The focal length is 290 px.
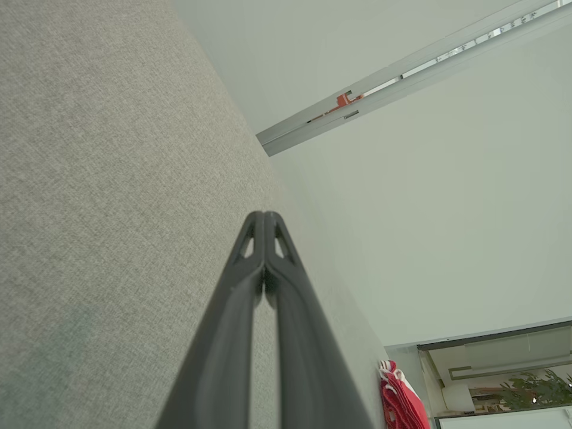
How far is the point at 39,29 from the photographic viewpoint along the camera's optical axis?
154 millimetres

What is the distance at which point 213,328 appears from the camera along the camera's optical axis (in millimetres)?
59

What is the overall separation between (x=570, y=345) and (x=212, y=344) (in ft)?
15.536

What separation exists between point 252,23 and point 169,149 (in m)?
0.518

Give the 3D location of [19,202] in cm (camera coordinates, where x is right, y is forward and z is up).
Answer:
(-12.6, 12.2, 0.6)

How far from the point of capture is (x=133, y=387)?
14.8cm

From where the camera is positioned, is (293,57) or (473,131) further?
(473,131)

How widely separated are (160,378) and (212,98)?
0.944ft

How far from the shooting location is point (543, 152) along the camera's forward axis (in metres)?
0.725

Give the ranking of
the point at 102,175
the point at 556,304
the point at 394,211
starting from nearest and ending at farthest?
1. the point at 102,175
2. the point at 394,211
3. the point at 556,304

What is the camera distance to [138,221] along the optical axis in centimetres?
17.8

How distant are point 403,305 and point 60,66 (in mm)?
1168

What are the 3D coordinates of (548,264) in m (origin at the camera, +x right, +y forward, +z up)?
(0.789, 0.927, -0.150)

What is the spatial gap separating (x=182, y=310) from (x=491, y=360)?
4.664 meters

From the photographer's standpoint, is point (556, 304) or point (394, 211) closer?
point (394, 211)

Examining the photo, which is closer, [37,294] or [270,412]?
[37,294]

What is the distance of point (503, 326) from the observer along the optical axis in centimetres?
109.9

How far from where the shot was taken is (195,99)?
290 millimetres

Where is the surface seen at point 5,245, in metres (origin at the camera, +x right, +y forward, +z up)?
(-0.124, 0.113, -0.014)

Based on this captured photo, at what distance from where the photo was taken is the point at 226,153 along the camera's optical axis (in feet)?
1.010

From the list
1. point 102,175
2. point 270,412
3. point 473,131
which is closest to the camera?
point 102,175

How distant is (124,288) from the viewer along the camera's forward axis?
6.19 inches
